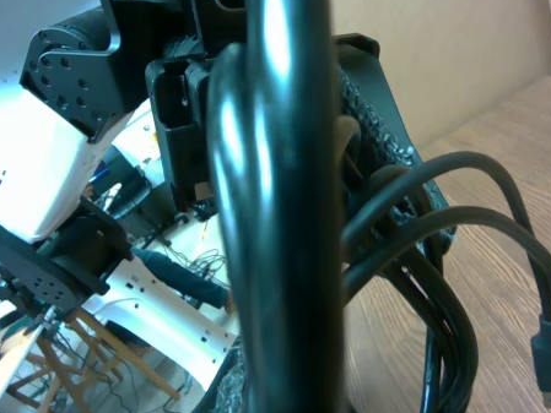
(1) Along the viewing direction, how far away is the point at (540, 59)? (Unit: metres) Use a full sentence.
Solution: Along the camera's viewing axis, the point at (540, 59) is 0.911m out.
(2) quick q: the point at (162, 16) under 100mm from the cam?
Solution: Nope.
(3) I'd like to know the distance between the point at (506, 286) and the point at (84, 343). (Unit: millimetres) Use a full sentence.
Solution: Measured point to point, the point at (506, 286) and the point at (84, 343) are 2137mm apart.
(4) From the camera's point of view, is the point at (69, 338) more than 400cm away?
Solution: Nope.
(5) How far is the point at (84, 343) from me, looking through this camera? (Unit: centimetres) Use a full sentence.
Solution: From where the picture was taken, the point at (84, 343) is about 211.7cm away.
